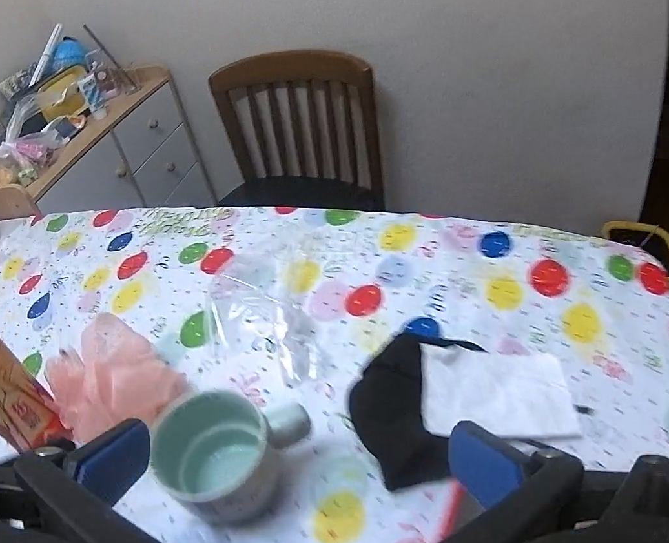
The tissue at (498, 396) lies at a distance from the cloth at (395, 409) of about 9 centimetres.
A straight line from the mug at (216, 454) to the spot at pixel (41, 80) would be 113 centimetres long.
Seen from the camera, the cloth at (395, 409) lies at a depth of 35 centimetres.
